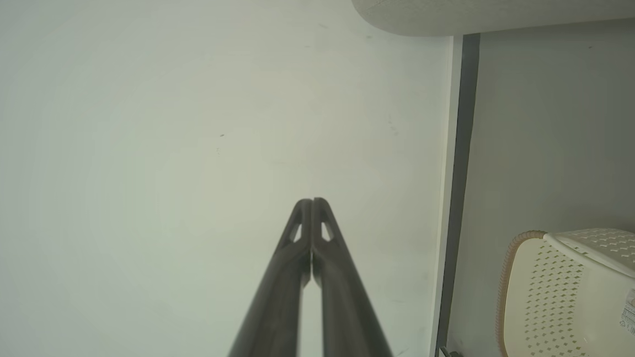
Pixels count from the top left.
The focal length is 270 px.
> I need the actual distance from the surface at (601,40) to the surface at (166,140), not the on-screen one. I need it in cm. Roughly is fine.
That's roughly 72 cm.
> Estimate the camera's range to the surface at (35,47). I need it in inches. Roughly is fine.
I'd estimate 18 in.
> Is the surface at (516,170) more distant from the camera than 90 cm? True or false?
false
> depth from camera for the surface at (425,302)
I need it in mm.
Approximately 811 mm.
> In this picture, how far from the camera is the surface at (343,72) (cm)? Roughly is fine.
Approximately 57 cm.
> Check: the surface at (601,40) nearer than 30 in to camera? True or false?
true
